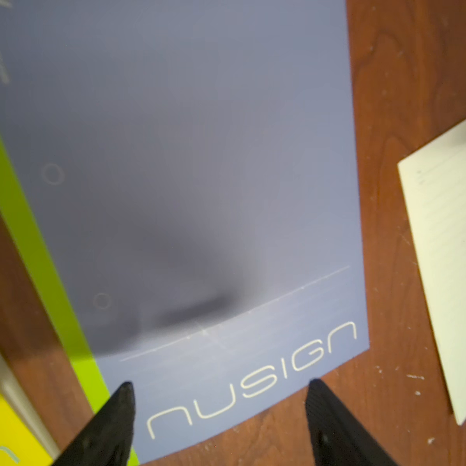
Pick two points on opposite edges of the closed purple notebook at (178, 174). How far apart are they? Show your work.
True size ~ 14.5 cm
Edge pixels: (41, 234), (352, 100)
Apparent size = sqrt((352 - 41)**2 + (234 - 100)**2) = 339 px
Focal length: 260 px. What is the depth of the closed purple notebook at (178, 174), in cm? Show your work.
Distance = focal length * true size / apparent size = 260 * 14.5 / 339 = 11.1 cm
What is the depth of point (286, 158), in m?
0.12
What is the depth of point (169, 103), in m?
0.10
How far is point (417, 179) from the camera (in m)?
0.15
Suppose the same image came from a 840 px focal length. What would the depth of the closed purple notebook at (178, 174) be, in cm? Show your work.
Distance = focal length * true size / apparent size = 840 * 14.5 / 339 = 35.9 cm
